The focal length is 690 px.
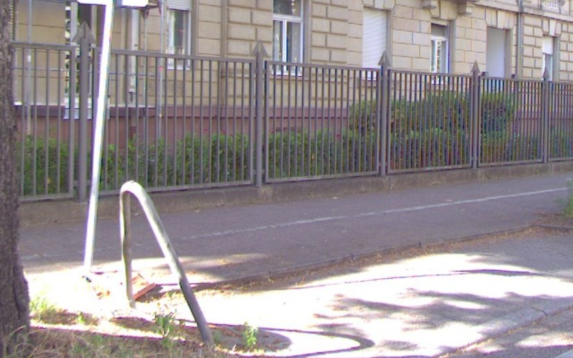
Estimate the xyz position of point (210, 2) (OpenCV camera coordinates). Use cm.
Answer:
(-176, -395, 1582)

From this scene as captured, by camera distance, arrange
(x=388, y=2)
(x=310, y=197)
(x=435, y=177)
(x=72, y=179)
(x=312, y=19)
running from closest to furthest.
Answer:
(x=72, y=179), (x=310, y=197), (x=435, y=177), (x=312, y=19), (x=388, y=2)

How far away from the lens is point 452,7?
69.6ft

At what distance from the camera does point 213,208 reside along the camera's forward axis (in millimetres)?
8940

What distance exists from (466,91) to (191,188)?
7.01 m

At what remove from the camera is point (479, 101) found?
12929mm

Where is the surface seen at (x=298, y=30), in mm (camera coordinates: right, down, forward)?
(333, -3795, 18002)

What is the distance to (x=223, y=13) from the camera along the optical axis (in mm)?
16026

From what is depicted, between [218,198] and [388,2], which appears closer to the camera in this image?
[218,198]

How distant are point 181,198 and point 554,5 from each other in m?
20.4

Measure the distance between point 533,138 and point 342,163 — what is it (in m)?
5.84

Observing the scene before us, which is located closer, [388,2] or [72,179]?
[72,179]

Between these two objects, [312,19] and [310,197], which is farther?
[312,19]

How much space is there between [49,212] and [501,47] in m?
19.8

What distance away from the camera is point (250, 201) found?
961 centimetres

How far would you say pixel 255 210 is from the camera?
8947 millimetres

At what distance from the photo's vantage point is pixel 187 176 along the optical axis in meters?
9.48

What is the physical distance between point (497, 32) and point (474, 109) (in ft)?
41.1

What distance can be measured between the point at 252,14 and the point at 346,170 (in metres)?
5.35

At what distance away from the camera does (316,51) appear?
17648mm

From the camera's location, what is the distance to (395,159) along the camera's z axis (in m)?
11.8

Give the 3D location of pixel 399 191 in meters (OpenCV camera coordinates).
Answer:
(1.80, 0.19, 10.94)

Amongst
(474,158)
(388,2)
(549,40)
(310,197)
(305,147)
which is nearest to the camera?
(310,197)
